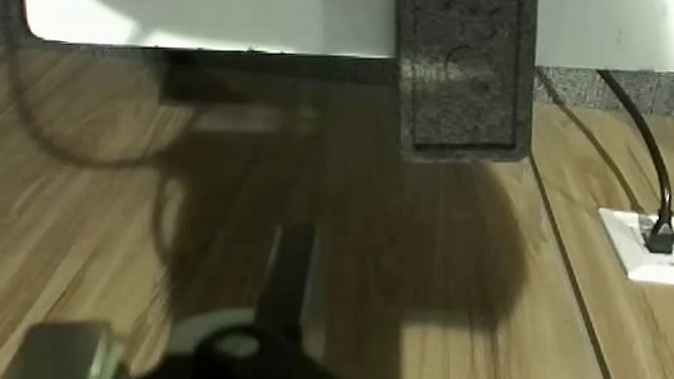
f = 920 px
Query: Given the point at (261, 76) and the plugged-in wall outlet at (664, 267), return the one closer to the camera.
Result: It looks like the plugged-in wall outlet at (664, 267) is nearer.
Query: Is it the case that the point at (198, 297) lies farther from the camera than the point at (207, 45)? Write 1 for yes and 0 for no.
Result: 1
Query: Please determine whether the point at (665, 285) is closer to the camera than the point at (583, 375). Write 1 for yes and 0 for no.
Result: 0
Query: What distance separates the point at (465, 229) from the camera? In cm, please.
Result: Approximately 93.5 cm.
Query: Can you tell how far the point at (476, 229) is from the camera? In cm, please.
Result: Roughly 93.7 cm.
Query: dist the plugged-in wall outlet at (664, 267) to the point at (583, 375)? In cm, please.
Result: Looks like 23.0 cm.
